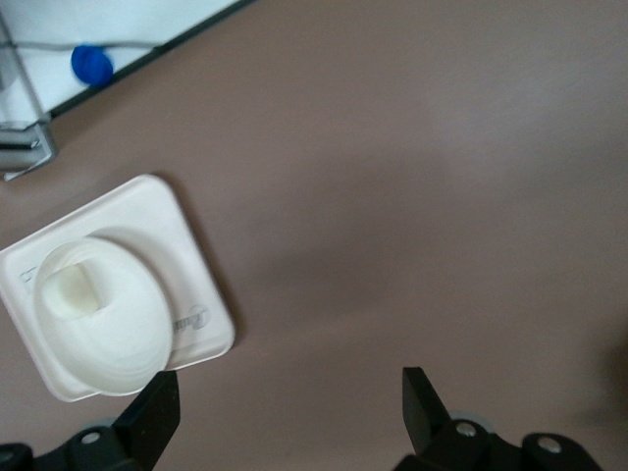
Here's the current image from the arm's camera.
Looking at this frame, how far are the fingertips from the small cream-white rounded bun in inches? Leave out the unit. -> 16
